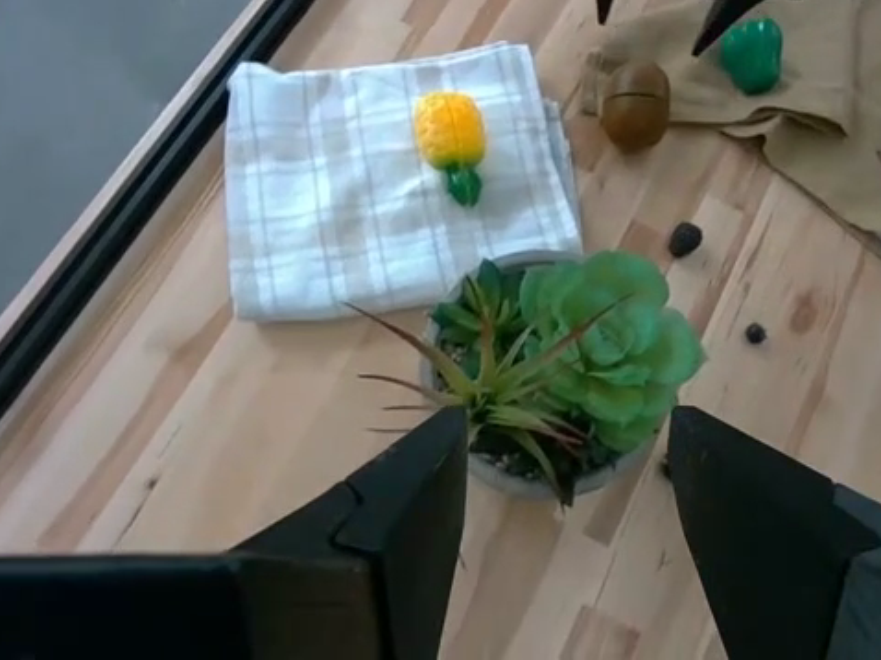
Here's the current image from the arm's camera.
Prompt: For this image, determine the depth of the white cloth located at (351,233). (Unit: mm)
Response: Approximately 427 mm

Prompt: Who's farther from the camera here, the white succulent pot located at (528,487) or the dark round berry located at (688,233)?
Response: The dark round berry

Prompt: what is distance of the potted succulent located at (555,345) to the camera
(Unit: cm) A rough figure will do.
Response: Approximately 26 cm

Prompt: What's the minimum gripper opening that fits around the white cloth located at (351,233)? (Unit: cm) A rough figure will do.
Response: Approximately 25 cm

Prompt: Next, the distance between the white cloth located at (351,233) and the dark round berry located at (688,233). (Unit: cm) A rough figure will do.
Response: Approximately 25 cm

